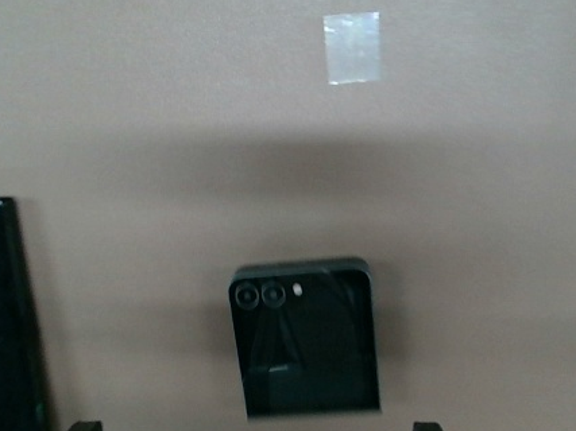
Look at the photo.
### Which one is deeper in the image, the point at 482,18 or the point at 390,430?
The point at 390,430

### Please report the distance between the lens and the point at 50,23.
24.6 cm

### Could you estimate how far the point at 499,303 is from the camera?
26.4 cm

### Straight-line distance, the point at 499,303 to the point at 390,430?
9.3 cm

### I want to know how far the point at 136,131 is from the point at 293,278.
10.4 cm

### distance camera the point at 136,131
25.6 cm

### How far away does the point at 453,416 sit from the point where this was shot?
28.2 cm

